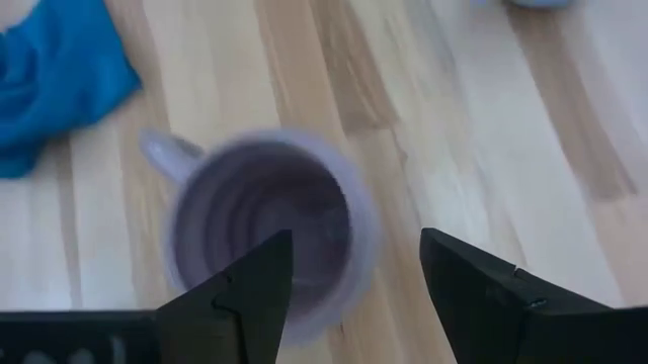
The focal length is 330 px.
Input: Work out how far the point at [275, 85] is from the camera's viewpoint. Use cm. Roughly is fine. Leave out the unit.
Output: 25
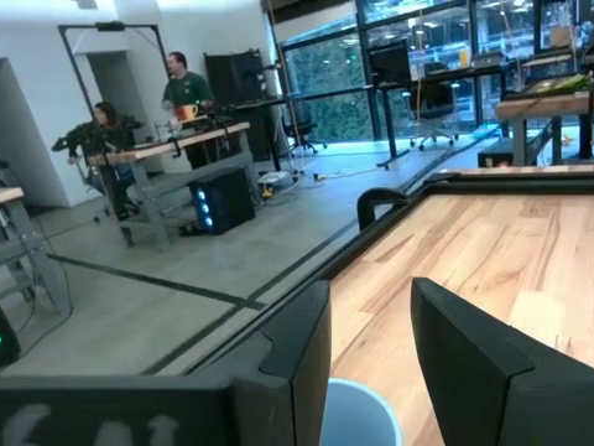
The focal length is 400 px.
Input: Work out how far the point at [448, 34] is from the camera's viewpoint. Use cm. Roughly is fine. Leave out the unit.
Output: 420
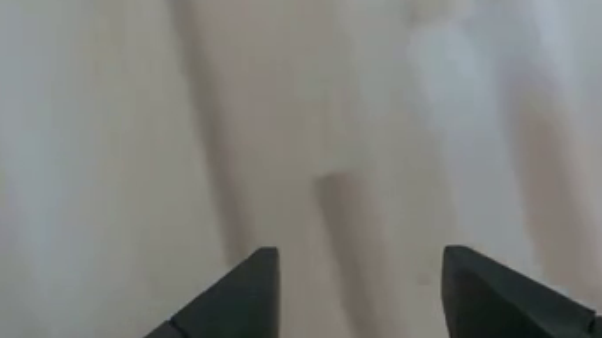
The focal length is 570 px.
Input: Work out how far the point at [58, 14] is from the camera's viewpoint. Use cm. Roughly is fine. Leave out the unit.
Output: 41
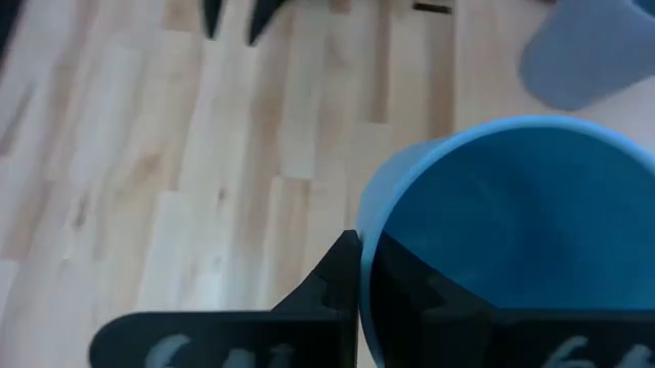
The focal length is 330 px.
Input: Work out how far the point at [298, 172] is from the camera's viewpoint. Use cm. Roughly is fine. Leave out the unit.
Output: 40
